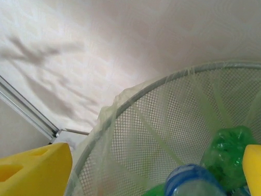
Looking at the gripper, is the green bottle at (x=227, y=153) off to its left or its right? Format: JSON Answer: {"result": "right"}
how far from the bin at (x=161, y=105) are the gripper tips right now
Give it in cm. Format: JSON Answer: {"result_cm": 16.8}
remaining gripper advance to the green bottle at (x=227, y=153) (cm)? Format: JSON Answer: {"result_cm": 9.8}
